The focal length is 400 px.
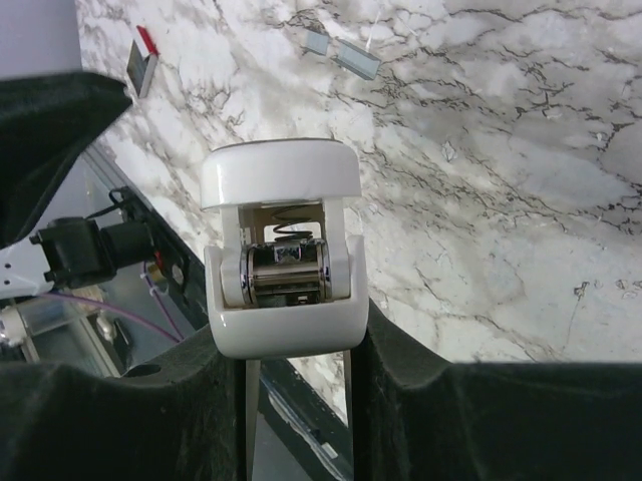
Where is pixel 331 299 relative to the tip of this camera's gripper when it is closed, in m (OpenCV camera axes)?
(0.009, -0.005, -0.058)

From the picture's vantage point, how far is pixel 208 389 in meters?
0.070

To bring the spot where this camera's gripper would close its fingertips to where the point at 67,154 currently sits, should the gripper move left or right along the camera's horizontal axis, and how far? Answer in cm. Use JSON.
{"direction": "left", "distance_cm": 6.6}

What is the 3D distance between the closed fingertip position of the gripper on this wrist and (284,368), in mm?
304

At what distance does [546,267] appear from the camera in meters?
0.205

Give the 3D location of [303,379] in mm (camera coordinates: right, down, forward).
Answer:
(-20, 141, 405)

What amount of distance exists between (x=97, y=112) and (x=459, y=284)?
0.212 metres

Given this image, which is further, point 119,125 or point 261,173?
point 119,125

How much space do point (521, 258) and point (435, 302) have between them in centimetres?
6.6

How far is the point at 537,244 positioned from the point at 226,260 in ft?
0.579

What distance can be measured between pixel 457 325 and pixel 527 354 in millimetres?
43

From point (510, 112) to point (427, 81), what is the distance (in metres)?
0.050

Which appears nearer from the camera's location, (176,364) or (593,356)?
(176,364)

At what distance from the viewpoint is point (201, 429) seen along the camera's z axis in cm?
6.5

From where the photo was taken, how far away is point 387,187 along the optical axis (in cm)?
26.3

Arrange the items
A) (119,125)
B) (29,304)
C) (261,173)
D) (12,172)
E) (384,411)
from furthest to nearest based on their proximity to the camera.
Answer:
(29,304) > (119,125) > (12,172) > (261,173) > (384,411)

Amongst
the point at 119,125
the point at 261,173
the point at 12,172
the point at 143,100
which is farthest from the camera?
the point at 119,125

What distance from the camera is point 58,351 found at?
230.0 cm

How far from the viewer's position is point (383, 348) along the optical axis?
86mm

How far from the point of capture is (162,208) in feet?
1.779

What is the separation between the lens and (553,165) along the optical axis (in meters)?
0.189

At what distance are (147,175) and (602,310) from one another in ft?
1.746

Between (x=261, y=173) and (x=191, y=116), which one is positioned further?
(x=191, y=116)

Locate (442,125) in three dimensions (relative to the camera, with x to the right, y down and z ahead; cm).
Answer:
(6.8, -6.6, 22.3)

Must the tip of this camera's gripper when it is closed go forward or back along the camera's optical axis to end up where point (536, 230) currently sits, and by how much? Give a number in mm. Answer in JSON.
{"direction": "forward", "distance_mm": 54}

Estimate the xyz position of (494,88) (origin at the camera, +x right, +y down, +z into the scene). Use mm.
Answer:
(87, -78, 199)

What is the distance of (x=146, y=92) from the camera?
1.558 feet
